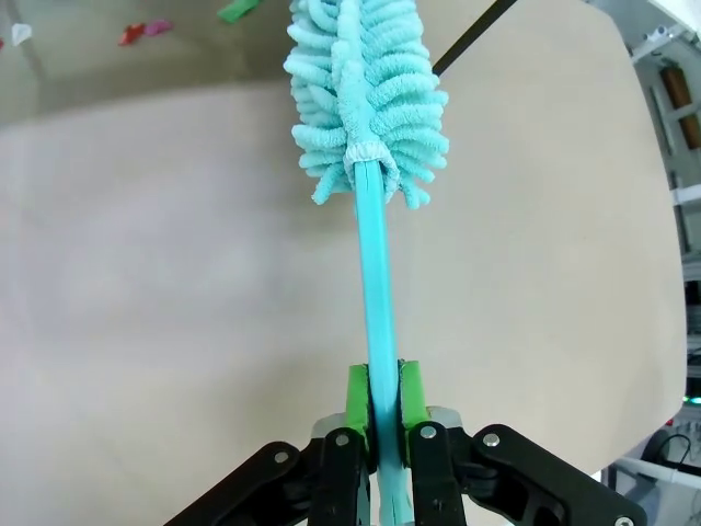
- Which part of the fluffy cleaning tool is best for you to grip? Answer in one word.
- Handle
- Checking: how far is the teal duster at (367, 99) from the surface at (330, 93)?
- 1.5 centimetres
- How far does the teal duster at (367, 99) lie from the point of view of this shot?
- 12.7 centimetres
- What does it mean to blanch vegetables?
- Boil briefly, then chill in ice water
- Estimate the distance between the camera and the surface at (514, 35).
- 35.3 centimetres
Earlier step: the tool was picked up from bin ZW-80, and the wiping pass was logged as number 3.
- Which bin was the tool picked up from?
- Bin ZW-80
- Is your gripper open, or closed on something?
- Closed on a handle
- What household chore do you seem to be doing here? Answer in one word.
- Dusting
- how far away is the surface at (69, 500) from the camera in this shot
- 20.4 centimetres
